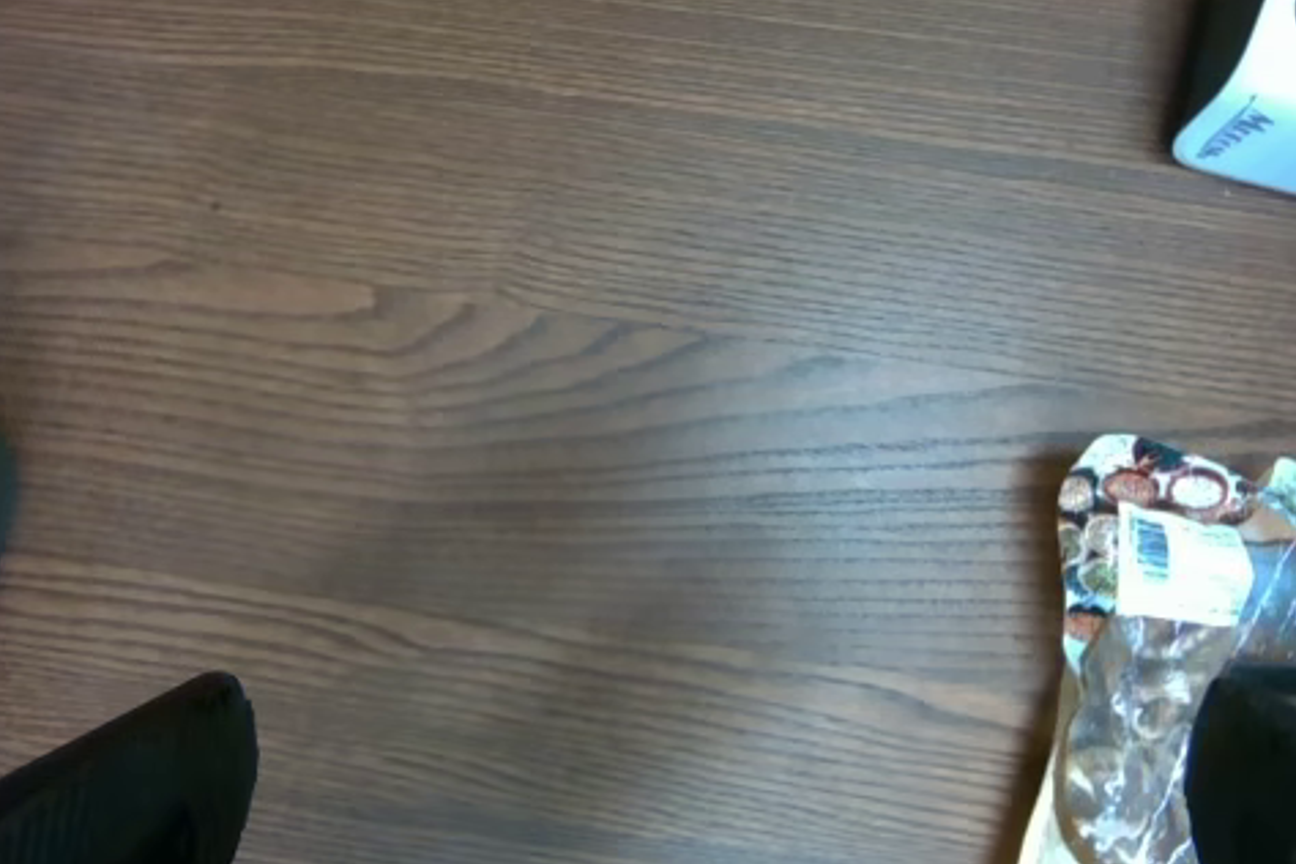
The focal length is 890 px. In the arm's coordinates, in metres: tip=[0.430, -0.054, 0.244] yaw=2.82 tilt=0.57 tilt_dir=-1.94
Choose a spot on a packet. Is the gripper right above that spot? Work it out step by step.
Packet: at (1226, 564)
Where the gripper would land: (685, 571)
Offset right in the picture ≈ 0.204 m
Offset up in the picture ≈ 0.006 m
Picture right, in the arm's axes = (cos(yaw), sin(yaw)) = (cos(2.82), sin(2.82)) = (-0.949, 0.316)
Picture up, in the arm's axes = (-sin(yaw), cos(yaw)) = (-0.316, -0.949)
Move = offset right × picture right + offset up × picture up = 0.204 × (-0.949, 0.316) + 0.006 × (-0.316, -0.949) = (-0.195, 0.059) m
Goal = tip + move = (0.430, -0.054) + (-0.195, 0.059) = (0.235, 0.005) m
Distance to move = √((-0.195)² + 0.059²) = 0.204 m
Lined up (within 0.02 m)? 0.204 ≥ 0.02, so no
